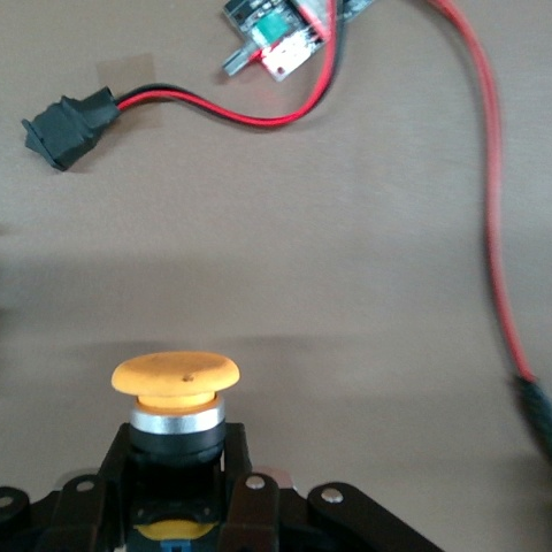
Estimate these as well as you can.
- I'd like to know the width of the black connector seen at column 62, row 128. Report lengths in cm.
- roughly 2.1 cm
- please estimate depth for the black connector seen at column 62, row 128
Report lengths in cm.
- Looks like 17.4 cm.
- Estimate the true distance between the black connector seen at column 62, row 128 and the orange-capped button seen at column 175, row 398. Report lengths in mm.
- Estimated: 115 mm.
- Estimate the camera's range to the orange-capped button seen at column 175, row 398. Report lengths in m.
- 0.126 m, roughly.
